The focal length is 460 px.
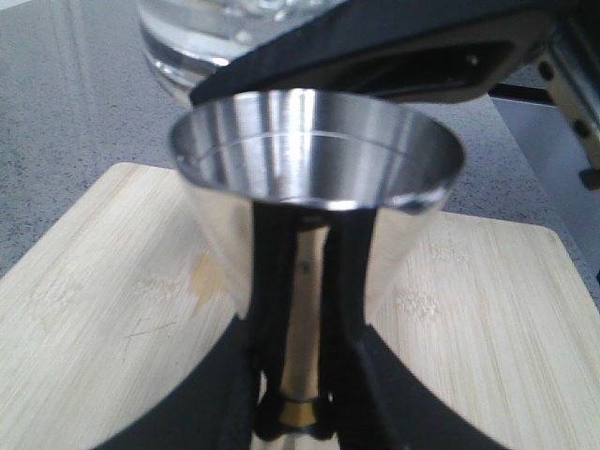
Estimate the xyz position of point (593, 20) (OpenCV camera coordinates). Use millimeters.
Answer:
(57, -36, 91)

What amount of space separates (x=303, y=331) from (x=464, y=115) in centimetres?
44.3

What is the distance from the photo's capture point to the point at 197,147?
0.262 ft

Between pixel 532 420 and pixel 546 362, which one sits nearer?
pixel 532 420

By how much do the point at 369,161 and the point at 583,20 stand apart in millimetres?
50

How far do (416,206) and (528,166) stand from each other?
37.6 centimetres

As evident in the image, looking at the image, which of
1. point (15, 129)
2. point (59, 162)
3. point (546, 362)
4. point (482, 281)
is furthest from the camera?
point (15, 129)

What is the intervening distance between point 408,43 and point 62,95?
1.340 feet

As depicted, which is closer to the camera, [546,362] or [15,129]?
[546,362]

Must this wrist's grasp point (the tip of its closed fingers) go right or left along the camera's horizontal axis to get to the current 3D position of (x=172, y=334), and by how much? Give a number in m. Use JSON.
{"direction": "left", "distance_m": 0.052}

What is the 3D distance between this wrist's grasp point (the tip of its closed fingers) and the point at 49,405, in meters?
0.103

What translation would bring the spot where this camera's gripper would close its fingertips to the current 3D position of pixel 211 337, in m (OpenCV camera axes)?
(-0.036, 0.021, 0.075)

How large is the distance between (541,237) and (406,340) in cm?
12.8

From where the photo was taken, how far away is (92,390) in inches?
6.58

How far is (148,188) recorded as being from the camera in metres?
0.276

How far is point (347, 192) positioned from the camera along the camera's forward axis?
9.1 centimetres

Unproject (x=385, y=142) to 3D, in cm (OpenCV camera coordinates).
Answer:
(1.7, -1.3, 9.2)

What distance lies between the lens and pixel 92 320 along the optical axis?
19.2 centimetres

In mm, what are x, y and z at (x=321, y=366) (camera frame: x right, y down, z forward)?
(4, 29, 86)

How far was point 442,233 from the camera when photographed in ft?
0.881

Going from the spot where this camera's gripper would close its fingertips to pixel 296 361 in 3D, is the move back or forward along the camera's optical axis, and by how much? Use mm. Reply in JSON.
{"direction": "back", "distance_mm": 33}

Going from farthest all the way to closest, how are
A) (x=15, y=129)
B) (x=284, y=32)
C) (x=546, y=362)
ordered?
1. (x=15, y=129)
2. (x=546, y=362)
3. (x=284, y=32)

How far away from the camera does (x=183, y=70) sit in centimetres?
10.3

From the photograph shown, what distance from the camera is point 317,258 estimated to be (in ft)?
0.199

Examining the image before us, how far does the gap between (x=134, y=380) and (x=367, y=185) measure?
0.425 feet

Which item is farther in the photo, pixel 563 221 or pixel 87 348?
pixel 563 221

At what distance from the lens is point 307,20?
91 mm
